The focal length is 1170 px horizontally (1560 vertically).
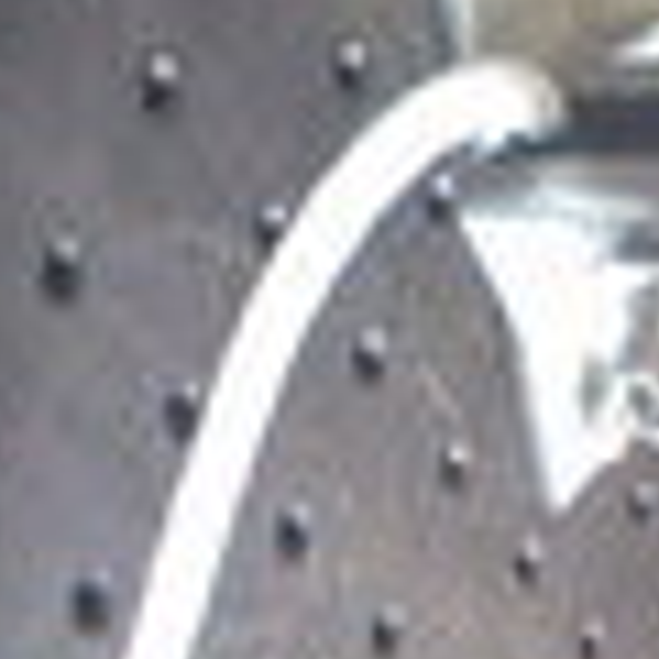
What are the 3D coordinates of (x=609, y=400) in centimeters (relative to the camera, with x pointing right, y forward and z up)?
(5.3, 21.9, -1.1)

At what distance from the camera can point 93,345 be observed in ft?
0.519

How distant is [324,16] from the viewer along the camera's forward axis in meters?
0.181

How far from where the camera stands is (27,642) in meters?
0.153

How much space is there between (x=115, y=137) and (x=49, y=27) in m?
0.015

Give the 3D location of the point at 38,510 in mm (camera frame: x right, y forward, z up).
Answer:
(-39, 154, -19)

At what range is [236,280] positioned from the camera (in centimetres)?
17.2

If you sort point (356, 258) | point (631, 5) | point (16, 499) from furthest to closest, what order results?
point (631, 5) → point (356, 258) → point (16, 499)

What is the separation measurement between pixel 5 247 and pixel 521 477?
105 millimetres

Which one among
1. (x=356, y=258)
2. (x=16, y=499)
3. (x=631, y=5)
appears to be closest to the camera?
(x=16, y=499)

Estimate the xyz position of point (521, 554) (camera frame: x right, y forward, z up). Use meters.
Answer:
(0.036, 0.219, -0.032)

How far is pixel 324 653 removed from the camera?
186 millimetres

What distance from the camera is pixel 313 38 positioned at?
0.590 feet

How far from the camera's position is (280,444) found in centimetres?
17.9

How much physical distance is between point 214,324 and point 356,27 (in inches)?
1.74

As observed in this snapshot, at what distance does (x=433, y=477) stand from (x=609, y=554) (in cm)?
5.3

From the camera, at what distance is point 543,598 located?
0.219 meters

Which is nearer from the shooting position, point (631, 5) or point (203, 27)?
point (203, 27)

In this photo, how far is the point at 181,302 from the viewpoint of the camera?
167 mm

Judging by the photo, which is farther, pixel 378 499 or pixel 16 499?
pixel 378 499

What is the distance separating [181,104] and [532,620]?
102mm
